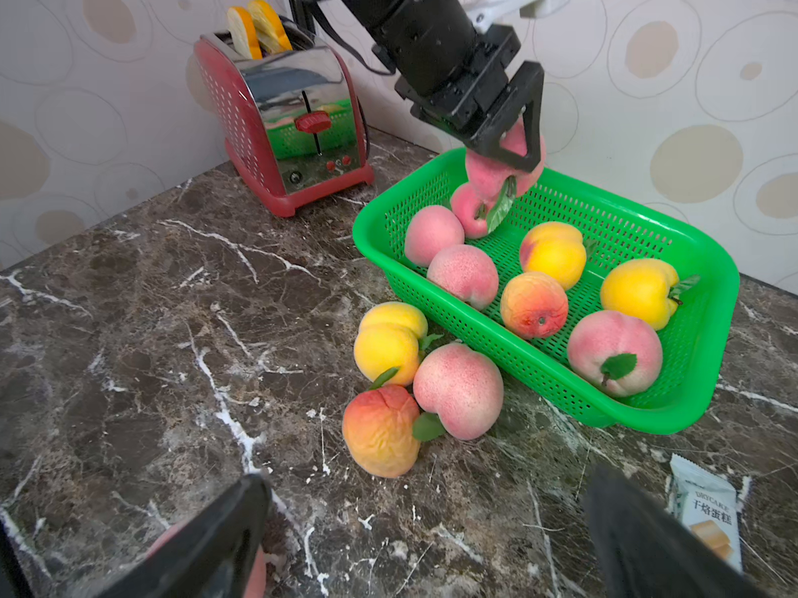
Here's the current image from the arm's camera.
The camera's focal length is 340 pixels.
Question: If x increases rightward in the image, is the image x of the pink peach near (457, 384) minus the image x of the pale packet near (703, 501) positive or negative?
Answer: negative

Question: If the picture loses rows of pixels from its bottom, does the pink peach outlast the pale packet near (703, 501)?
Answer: yes

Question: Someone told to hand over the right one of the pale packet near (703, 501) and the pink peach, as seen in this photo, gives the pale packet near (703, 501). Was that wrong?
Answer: no

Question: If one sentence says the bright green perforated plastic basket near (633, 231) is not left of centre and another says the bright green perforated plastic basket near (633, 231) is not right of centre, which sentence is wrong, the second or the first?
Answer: the second

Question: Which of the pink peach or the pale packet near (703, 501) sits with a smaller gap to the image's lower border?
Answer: the pale packet

